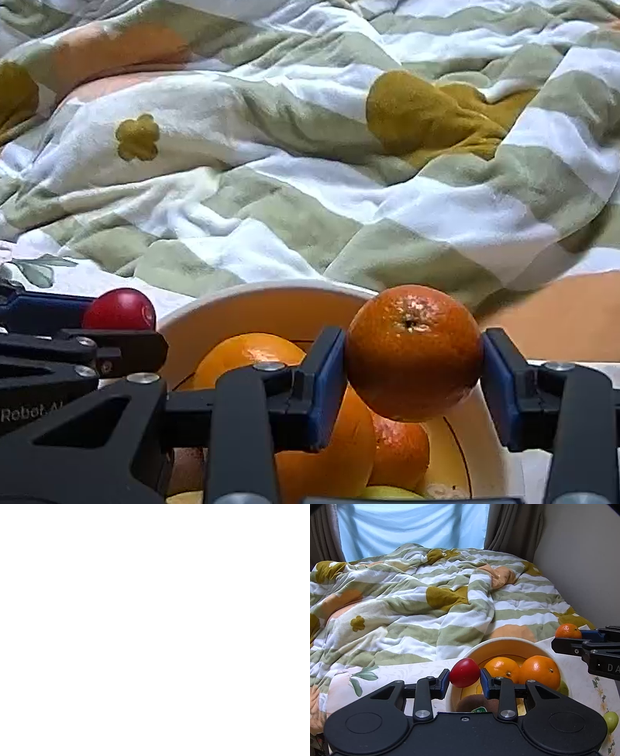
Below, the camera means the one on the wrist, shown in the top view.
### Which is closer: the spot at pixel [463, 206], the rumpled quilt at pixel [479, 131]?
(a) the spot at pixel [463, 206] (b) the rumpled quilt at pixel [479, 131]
(a)

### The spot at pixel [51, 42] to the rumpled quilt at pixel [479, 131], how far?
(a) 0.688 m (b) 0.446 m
(a)

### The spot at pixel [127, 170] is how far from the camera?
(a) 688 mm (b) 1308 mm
(a)

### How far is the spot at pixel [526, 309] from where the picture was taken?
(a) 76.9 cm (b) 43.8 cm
(b)

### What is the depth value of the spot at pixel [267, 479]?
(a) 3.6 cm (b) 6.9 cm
(b)

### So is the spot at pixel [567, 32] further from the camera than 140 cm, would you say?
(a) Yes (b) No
(b)

